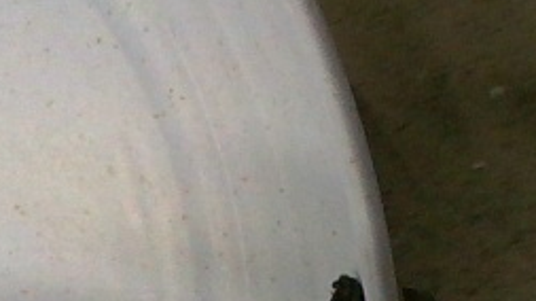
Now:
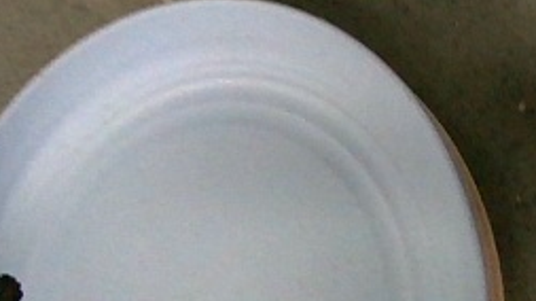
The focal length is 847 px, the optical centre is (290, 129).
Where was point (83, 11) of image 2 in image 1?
out of view
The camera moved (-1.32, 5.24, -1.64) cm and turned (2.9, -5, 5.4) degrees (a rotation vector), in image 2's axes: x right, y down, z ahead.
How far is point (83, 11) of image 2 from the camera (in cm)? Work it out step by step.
Match in image 1: out of view, so can't triangulate
Estimated depth ≈ 38.3 cm
